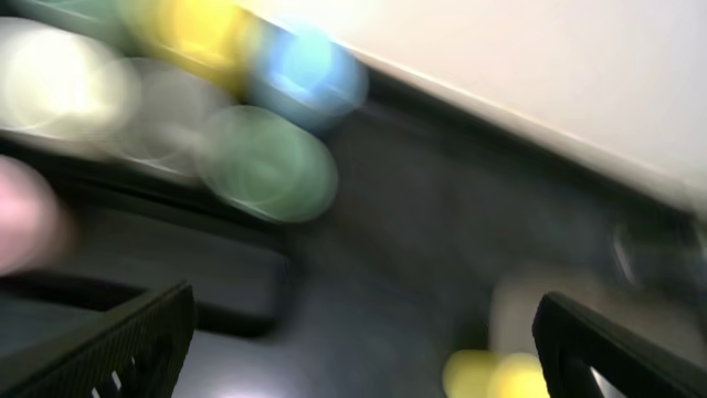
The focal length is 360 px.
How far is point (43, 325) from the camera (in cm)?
26.5
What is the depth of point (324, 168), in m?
0.38
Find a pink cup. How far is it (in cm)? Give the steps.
Position in the image: (22, 216)
Opposite edges: (36, 170), (36, 266)
Apparent size = 266 - 170 = 96 px
Physical size ≈ 7.5 cm
Depth = focal length × physical size / apparent size = 360 × 7.5 / 96 = 28.1 cm
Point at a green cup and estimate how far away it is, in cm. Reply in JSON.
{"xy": [265, 166], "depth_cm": 32.5}
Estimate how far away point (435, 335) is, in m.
0.38
